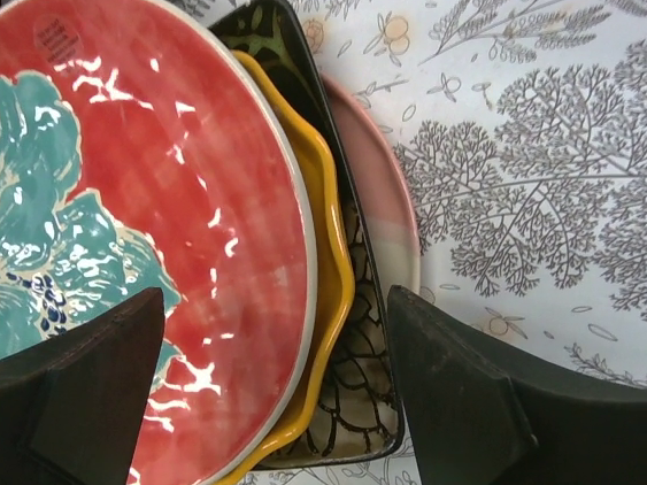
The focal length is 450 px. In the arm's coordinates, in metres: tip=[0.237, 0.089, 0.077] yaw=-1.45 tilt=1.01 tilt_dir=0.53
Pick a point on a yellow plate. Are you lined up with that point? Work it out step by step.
Yellow plate: at (328, 259)
Going straight down, the gripper lands at: (286, 294)
Gap right in the image ≈ 0.010 m
Gap up in the image ≈ 0.012 m
Image right, in the arm's axes = (cos(yaw), sin(yaw)) = (cos(-1.45), sin(-1.45)) = (0.121, -0.993)
Image up, in the arm's axes = (-sin(yaw), cos(yaw)) = (0.993, 0.121)
Move = gap right * image right + gap up * image up = 0.010 * (0.121, -0.993) + 0.012 * (0.993, 0.121) = (0.013, -0.008) m
Target = tip + move = (0.237, 0.089) + (0.013, -0.008) = (0.250, 0.081) m
Distance to move = sqrt(0.013^2 + (-0.008)^2) = 0.015 m
Lined up (within 0.02 m)? 0.015 < 0.02, so yes
